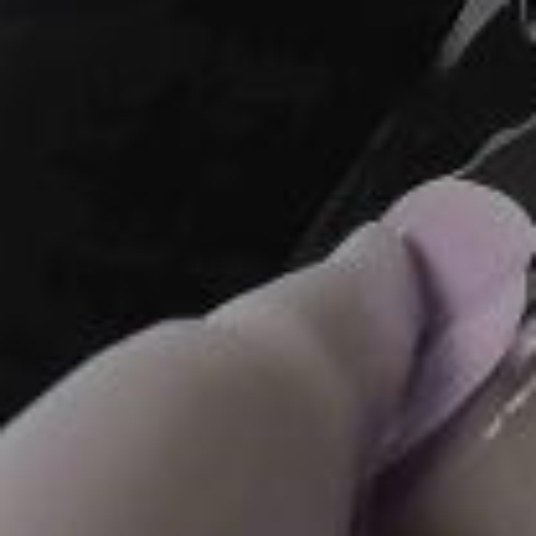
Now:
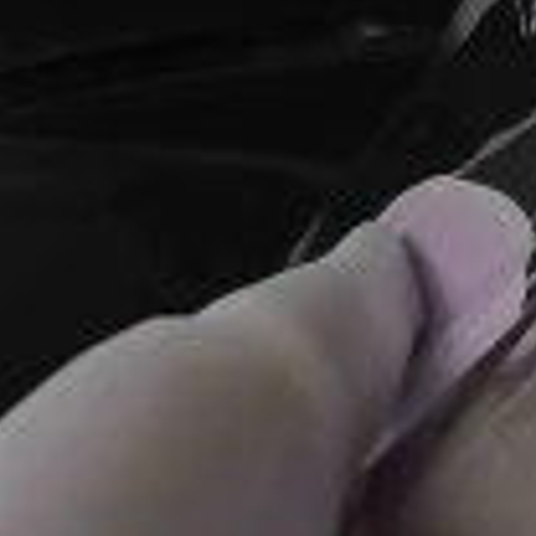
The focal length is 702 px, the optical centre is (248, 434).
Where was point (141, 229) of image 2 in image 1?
[154, 11]
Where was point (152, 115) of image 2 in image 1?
out of view
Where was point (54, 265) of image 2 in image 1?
[65, 54]
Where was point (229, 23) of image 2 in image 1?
out of view
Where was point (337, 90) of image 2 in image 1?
out of view
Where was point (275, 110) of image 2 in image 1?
out of view
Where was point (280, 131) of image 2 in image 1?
out of view
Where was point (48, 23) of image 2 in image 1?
out of view
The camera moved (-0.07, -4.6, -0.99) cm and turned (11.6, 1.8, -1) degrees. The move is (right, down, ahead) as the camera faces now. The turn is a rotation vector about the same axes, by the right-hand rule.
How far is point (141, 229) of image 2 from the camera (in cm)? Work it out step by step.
Match in image 1: (154, 11)
Lens distortion: too large to triangulate
Depth ≈ 99.0 cm
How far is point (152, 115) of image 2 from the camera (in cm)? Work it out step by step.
Match in image 1: out of view, so can't triangulate
Depth ≈ 110.2 cm
